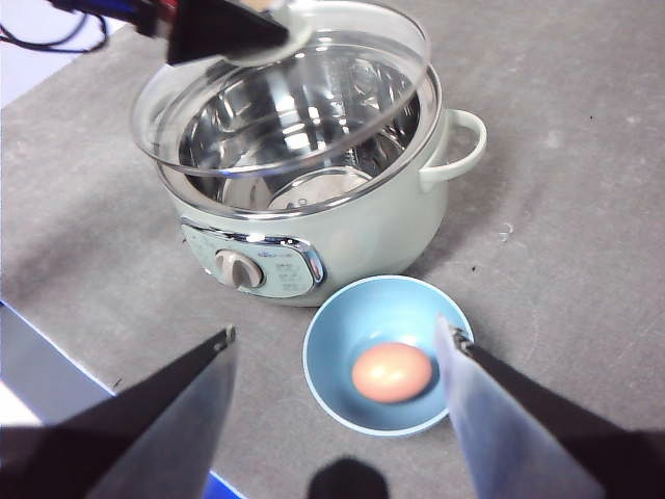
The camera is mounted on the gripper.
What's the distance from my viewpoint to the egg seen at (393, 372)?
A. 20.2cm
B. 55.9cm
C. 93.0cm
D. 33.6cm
D.
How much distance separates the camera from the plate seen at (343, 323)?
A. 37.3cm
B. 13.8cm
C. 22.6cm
A.
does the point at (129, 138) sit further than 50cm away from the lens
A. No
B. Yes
B.
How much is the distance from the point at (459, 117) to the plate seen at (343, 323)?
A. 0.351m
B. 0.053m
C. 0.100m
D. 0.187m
D.
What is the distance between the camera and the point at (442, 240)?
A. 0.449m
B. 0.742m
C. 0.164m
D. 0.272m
A.
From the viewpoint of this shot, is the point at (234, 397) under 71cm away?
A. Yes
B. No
A.
